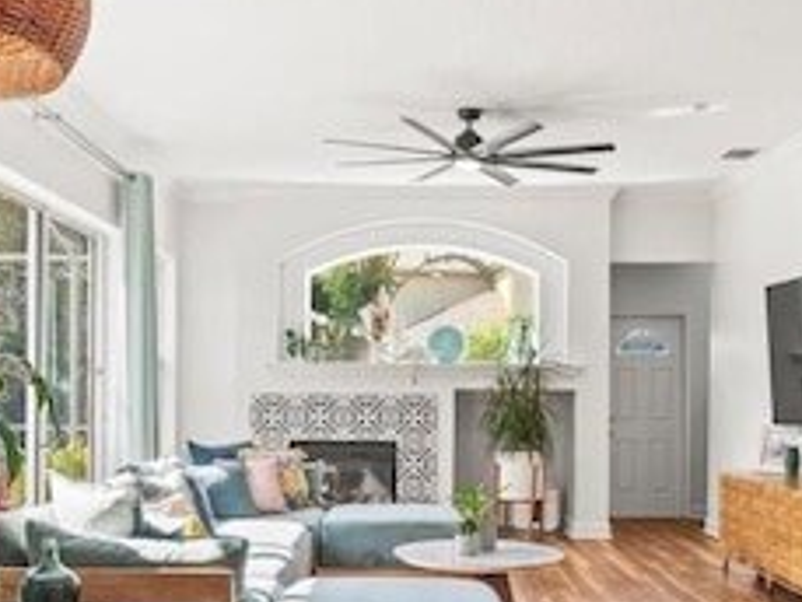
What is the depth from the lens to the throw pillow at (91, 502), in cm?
460.9
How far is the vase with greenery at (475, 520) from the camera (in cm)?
517.6
